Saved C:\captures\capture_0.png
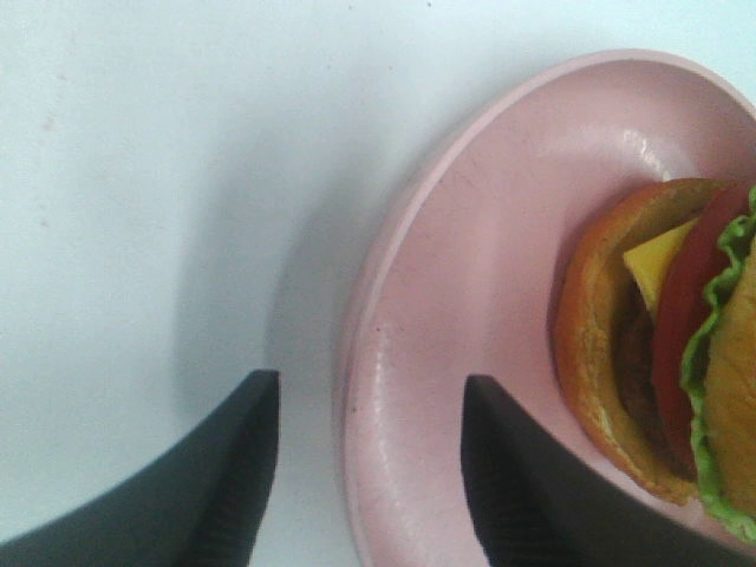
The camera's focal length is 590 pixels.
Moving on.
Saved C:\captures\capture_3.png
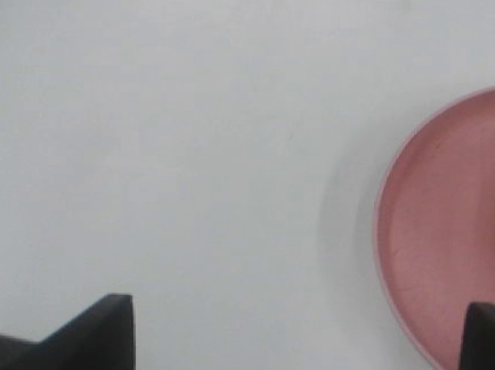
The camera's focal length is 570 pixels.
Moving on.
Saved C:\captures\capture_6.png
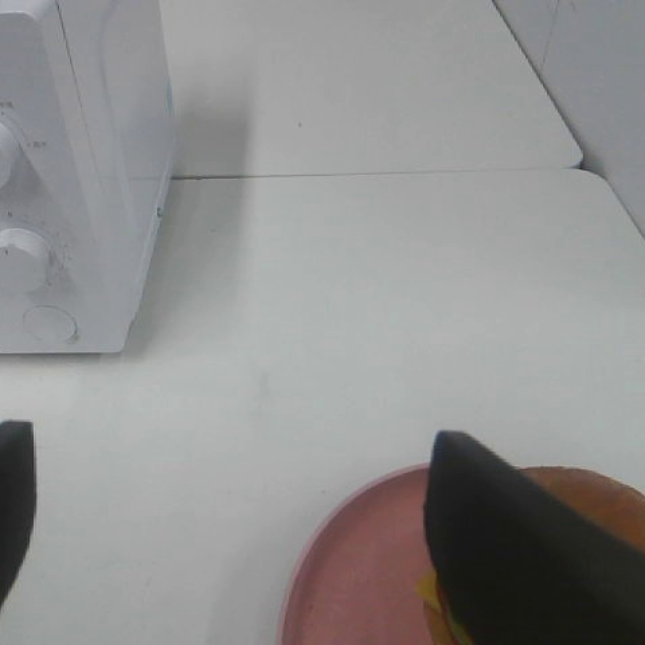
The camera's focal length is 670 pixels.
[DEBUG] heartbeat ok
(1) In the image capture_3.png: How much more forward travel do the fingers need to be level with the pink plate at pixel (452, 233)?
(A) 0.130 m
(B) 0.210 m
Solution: B
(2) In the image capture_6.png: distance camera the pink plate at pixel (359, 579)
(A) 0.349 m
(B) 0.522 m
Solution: A
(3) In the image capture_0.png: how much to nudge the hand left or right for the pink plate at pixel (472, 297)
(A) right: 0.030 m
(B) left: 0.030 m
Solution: A
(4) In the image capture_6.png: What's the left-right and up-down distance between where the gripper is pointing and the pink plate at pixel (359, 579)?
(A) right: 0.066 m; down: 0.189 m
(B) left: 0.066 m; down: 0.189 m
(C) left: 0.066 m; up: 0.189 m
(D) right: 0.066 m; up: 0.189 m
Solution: A
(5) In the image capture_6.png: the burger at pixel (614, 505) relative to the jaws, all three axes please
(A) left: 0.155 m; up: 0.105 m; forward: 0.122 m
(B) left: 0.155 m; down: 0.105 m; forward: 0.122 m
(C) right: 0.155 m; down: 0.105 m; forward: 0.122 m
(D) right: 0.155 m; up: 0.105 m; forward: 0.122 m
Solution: C
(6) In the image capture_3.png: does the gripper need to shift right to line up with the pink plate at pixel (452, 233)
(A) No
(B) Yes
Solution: B
